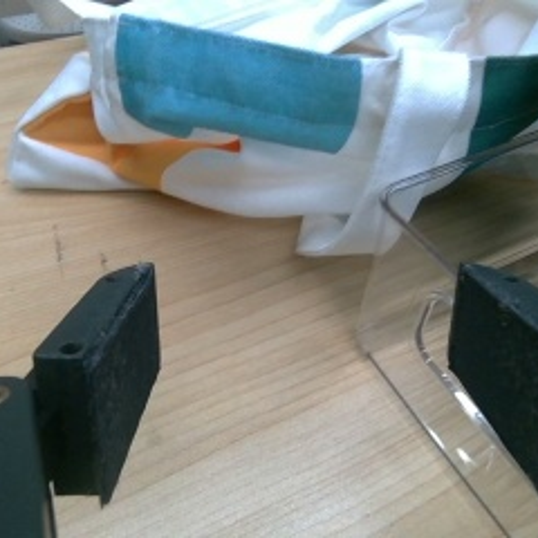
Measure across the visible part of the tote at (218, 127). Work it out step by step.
True span: about 25.3 cm
Edges: (19, 127), (527, 127)
Span in pixels = 527 - 19 = 508 px
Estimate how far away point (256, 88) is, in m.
0.170
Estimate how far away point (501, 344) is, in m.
0.085
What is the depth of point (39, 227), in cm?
26.4
